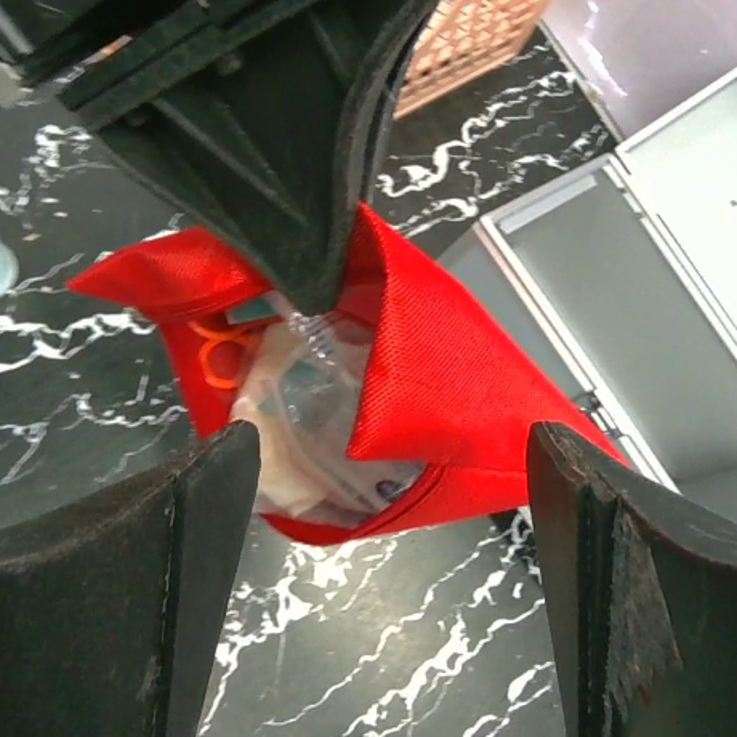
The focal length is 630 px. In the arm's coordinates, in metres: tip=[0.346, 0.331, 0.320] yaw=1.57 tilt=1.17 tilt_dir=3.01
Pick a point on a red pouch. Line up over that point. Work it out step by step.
Red pouch: pixel (454, 396)
Spot straight below the gripper: (380, 436)
Gap right in the picture ≈ 0.021 m
Gap up in the picture ≈ 0.013 m
Picture right, in the arm's axes = (cos(yaw), sin(yaw)) = (cos(1.57), sin(1.57)) = (0.001, 1.000)
Picture up, in the arm's axes = (-sin(yaw), cos(yaw)) = (-1.000, 0.001)
Move = gap right × picture right + gap up × picture up = 0.021 × (0.001, 1.000) + 0.013 × (-1.000, 0.001) = (-0.013, 0.021) m
New position = tip + move = (0.346, 0.331) + (-0.013, 0.021) = (0.333, 0.352) m
Distance to move = √((-0.013)² + 0.021²) = 0.025 m
Lined up before moving (within 0.02 m)? 0.025 ≥ 0.02, so no
